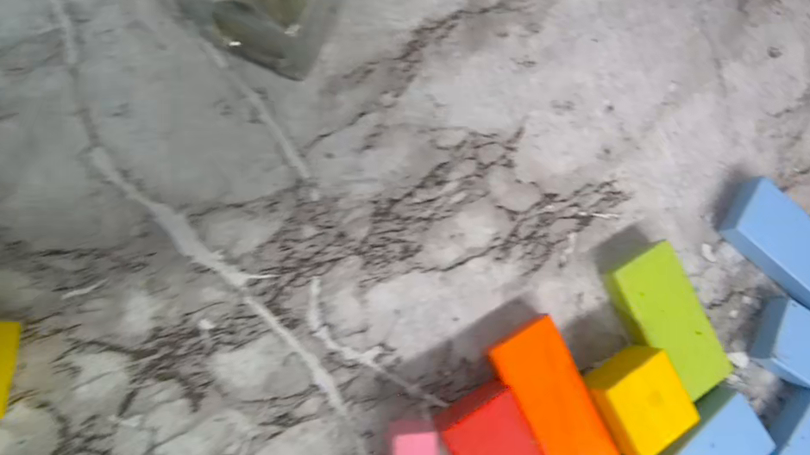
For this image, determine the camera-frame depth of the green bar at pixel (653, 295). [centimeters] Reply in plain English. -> Maybe 23.7 centimeters.
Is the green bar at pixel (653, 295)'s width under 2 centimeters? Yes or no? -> No
